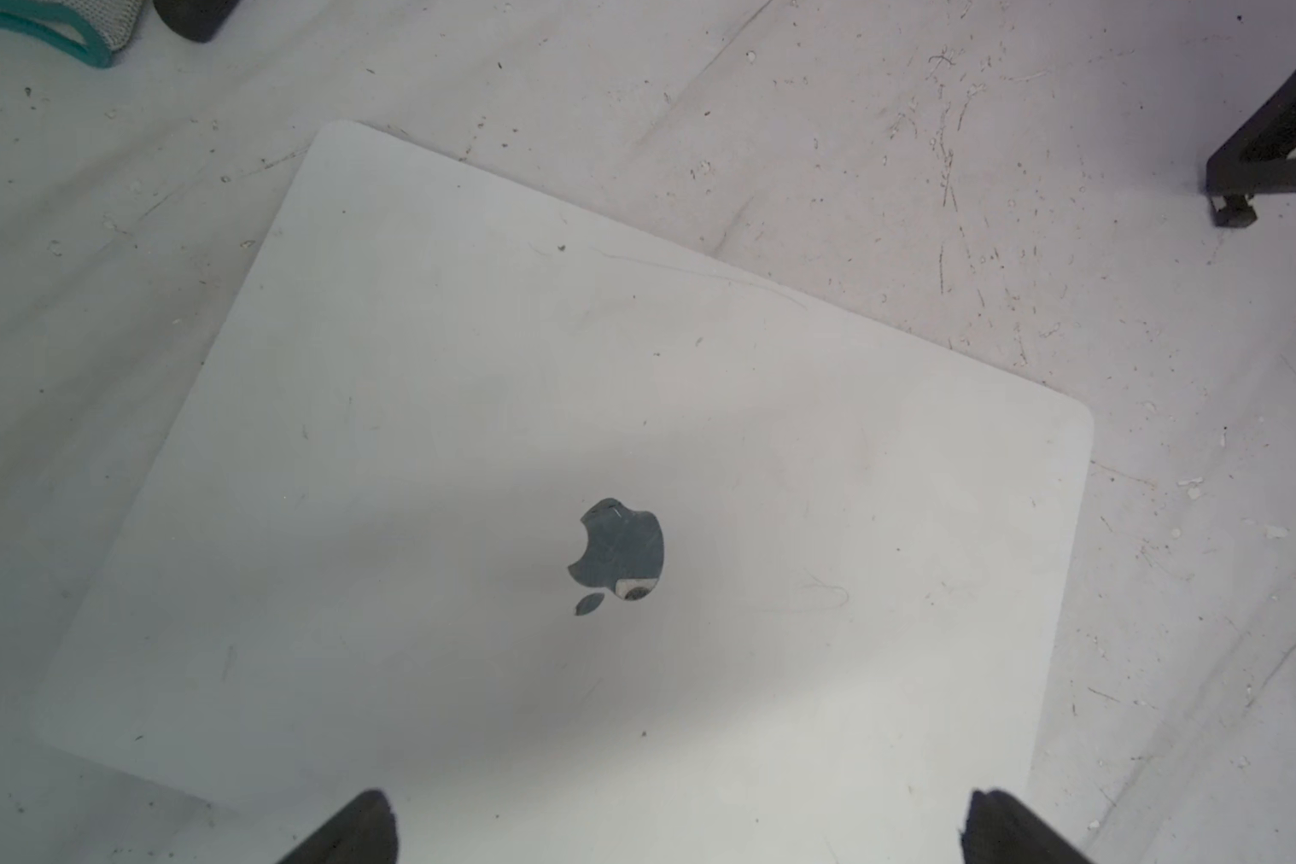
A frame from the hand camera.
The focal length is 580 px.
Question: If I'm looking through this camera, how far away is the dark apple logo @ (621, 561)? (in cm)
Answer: 19.2 cm

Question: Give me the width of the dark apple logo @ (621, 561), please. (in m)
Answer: 0.026 m

